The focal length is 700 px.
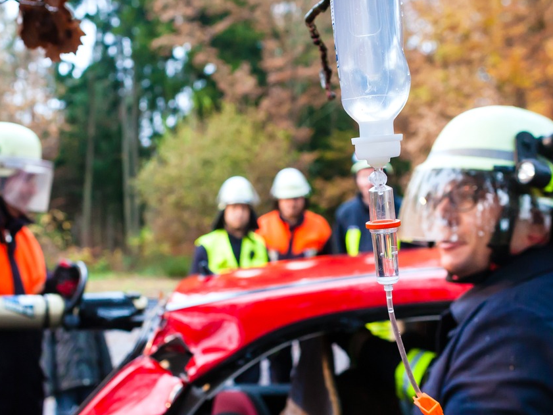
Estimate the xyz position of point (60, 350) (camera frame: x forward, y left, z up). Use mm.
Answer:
(3553, 1138, -753)

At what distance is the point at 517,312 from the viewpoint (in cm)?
146

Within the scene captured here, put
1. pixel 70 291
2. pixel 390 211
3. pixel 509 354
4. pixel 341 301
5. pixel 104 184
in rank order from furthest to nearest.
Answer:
pixel 104 184
pixel 70 291
pixel 341 301
pixel 509 354
pixel 390 211

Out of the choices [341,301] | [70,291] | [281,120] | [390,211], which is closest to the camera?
[390,211]

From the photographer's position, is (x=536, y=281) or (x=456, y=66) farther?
(x=456, y=66)

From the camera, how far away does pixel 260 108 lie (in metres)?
19.9

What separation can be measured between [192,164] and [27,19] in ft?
54.7

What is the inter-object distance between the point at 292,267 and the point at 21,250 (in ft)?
5.24

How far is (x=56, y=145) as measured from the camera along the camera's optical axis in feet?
67.0

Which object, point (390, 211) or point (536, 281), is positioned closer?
point (390, 211)

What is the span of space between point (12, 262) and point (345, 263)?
65.9 inches

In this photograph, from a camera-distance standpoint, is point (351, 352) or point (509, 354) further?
point (351, 352)

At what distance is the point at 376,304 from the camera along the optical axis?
1.81 m

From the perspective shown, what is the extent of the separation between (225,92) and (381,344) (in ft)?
63.0

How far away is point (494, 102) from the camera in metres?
14.6

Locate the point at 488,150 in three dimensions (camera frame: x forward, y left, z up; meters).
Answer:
(1.78, -0.52, 0.14)

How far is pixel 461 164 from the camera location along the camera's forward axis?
1780 millimetres

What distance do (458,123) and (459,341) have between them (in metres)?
0.62

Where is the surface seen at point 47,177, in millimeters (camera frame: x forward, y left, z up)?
(3251, 1098, 144)

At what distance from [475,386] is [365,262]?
0.74 meters

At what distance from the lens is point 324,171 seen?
72.2 feet

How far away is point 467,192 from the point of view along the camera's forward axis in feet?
5.70

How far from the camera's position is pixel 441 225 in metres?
1.74
